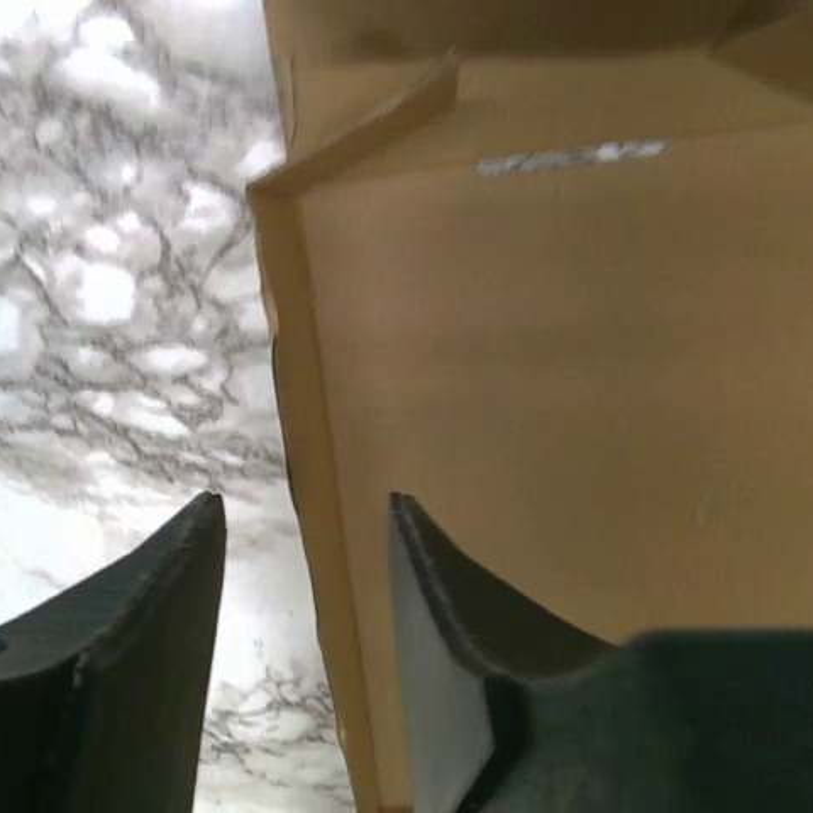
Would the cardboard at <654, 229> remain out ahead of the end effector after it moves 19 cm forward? No.
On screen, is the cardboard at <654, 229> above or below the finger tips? Above.
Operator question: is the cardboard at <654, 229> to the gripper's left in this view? No.
